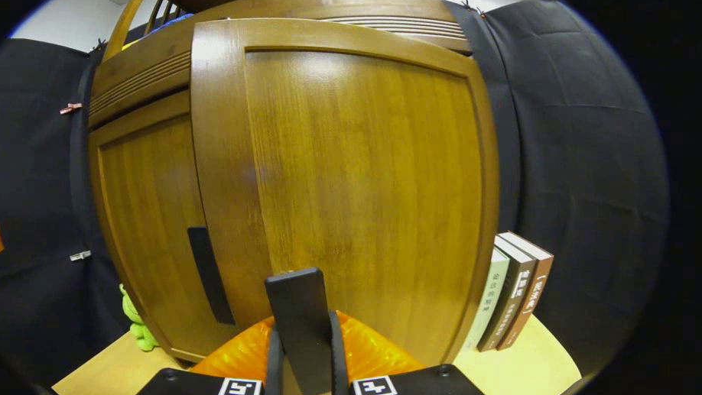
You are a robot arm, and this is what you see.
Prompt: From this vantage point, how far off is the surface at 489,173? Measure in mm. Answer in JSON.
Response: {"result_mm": 226}

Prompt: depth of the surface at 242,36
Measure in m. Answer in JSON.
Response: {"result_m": 0.11}

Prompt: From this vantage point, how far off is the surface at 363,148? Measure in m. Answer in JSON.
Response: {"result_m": 0.16}

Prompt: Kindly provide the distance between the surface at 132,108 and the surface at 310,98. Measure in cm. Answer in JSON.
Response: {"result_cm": 29}

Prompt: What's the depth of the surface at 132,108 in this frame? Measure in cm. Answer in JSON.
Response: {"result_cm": 21}

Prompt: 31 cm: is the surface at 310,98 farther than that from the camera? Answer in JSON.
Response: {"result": false}

